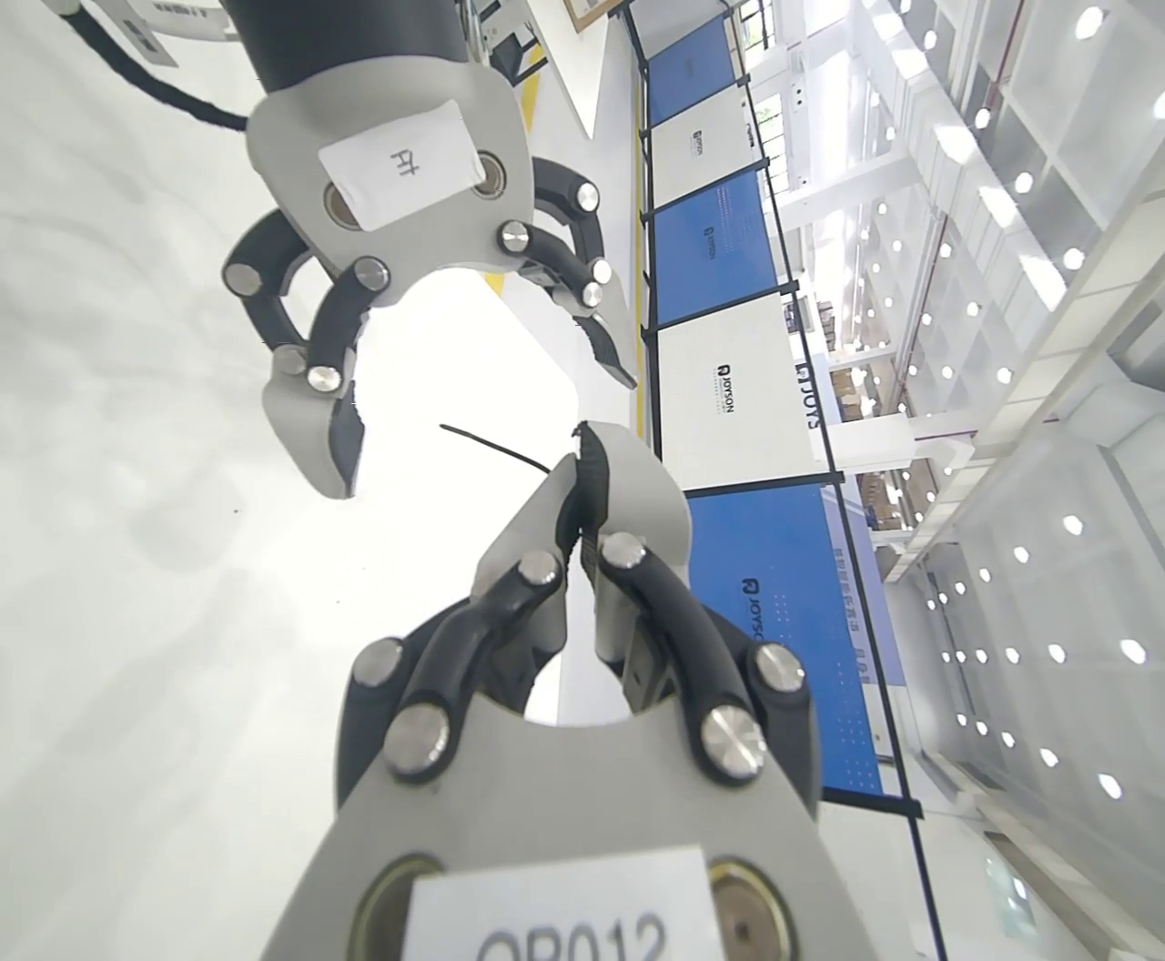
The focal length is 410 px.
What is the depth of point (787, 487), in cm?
228.7
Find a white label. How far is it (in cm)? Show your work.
Pixel: (398, 168)
Edge pixels: (340, 192), (471, 138)
Apparent size = sqrt((471 - 340)**2 + (192 - 138)**2) = 142 px
Actual size ~ 4.0 cm
Distance from the camera = focal length * actual size / apparent size = 410 * 4.0 / 142 = 11.5 cm
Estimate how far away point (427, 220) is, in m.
0.120
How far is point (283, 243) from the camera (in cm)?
12.3
